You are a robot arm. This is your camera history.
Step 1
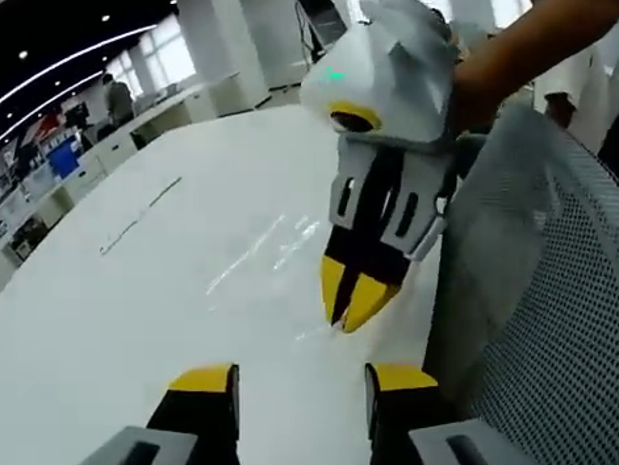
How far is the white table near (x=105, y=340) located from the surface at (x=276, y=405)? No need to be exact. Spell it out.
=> Twenty-six centimetres.
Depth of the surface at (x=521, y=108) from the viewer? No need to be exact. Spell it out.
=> Nineteen centimetres.
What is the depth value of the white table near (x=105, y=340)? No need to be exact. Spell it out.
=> Twenty-eight centimetres.
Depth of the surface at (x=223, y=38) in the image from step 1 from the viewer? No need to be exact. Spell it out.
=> Three hundred nineteen centimetres.
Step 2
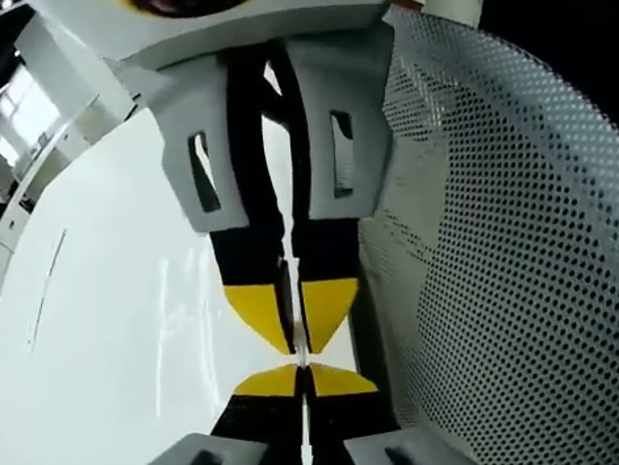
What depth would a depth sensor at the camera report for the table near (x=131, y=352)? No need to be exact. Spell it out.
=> Twenty-three centimetres.
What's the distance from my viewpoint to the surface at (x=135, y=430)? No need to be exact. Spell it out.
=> Eighteen centimetres.
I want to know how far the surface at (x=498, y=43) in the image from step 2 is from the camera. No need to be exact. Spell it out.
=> Eight centimetres.
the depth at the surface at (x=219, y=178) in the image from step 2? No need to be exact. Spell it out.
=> Nine centimetres.
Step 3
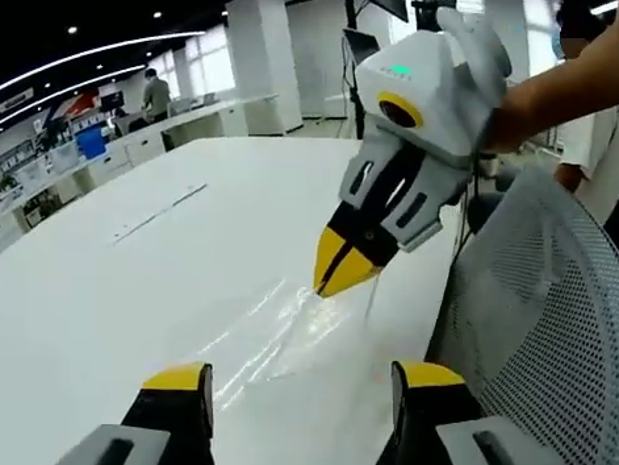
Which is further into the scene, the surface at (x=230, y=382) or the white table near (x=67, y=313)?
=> The white table near (x=67, y=313).
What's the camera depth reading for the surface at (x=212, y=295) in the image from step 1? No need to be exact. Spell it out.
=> Thirty-one centimetres.
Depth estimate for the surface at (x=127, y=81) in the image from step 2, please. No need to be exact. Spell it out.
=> Seven centimetres.
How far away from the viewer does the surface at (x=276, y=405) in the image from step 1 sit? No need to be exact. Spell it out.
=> Twenty centimetres.
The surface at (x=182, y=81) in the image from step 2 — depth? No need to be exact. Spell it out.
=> Seven centimetres.
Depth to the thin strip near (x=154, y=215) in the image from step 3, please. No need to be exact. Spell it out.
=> Fifty-seven centimetres.
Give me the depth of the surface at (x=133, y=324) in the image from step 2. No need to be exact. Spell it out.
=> Twenty-five centimetres.
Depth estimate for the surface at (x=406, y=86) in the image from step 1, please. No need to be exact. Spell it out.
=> Eleven centimetres.
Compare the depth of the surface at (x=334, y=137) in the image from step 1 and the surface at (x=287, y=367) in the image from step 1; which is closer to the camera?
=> The surface at (x=287, y=367) in the image from step 1.
